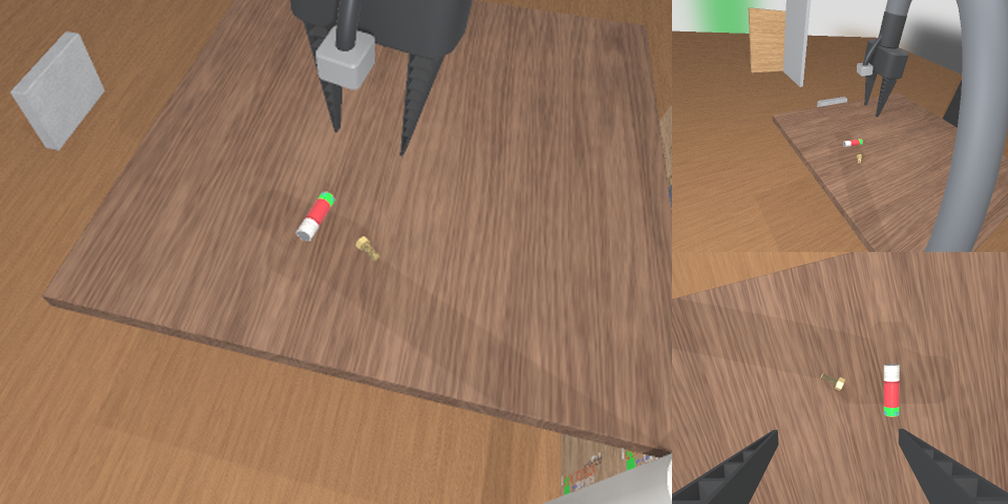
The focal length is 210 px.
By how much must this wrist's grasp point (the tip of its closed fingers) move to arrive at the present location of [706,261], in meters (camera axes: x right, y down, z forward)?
(-0.601, -0.559, 0.851)

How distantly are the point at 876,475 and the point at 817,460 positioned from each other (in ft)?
0.305

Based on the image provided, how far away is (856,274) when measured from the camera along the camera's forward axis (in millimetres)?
280

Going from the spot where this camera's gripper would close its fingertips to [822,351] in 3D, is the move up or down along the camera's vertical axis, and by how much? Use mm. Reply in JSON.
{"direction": "up", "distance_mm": 69}

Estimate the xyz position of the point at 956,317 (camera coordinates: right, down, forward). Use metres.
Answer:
(0.156, -0.081, 0.288)

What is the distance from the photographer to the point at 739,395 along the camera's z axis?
30.8 cm

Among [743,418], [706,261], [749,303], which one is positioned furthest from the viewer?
[706,261]

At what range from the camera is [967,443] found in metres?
0.318

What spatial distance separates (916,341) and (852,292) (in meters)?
0.109

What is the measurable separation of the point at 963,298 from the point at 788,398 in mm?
275

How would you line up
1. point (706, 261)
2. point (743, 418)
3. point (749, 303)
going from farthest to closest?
point (706, 261), point (743, 418), point (749, 303)

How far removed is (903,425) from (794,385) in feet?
0.551

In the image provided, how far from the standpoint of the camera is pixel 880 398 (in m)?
0.307

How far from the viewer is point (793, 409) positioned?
1.020 feet

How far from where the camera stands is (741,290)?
0.284 meters

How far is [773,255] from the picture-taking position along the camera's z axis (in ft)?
3.158

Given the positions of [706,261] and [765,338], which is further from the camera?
[706,261]

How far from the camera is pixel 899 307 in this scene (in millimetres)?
286

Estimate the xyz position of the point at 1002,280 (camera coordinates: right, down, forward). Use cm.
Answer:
(21.2, -12.7, 28.0)

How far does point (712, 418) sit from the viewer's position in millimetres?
314

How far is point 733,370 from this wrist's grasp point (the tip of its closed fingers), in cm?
24.1

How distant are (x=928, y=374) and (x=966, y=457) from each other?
0.467ft

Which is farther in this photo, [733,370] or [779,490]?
[779,490]

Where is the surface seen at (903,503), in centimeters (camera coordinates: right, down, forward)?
(9.9, 19.7, 33.5)

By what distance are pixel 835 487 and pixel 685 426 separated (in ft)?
0.796
